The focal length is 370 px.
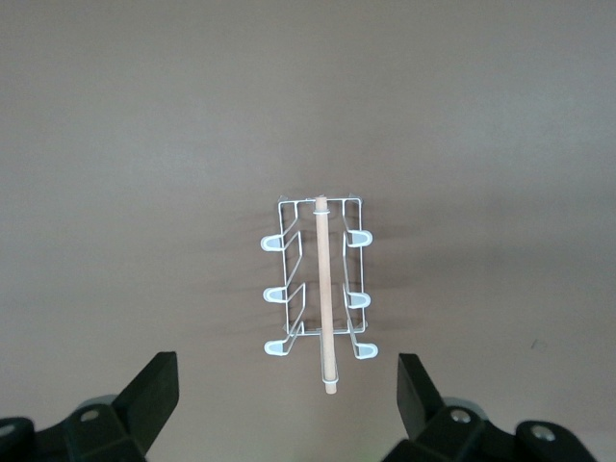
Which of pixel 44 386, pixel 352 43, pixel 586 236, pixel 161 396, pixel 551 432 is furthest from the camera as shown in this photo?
pixel 44 386

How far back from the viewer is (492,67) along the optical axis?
1.885 feet

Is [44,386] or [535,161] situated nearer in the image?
[535,161]

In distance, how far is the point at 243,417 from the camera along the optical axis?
671 mm

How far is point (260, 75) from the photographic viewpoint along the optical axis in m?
0.58

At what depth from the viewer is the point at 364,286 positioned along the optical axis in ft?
2.07

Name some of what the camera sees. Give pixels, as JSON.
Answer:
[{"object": "rack", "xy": [320, 294]}]

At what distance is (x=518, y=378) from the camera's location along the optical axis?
651 millimetres

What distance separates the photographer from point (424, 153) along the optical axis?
23.45 inches

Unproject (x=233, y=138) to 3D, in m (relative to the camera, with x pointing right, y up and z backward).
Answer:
(-0.124, 0.156, -0.598)

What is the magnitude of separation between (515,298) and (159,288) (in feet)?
1.99

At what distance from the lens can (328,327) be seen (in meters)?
0.46

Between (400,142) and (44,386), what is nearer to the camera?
(400,142)

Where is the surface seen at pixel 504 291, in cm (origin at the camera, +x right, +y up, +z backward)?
(32.8, -9.5, -62.8)

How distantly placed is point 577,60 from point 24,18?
0.85 metres

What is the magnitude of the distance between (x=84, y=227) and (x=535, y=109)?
0.76 m

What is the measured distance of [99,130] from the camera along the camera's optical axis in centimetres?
59.9

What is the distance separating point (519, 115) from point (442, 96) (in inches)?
4.98
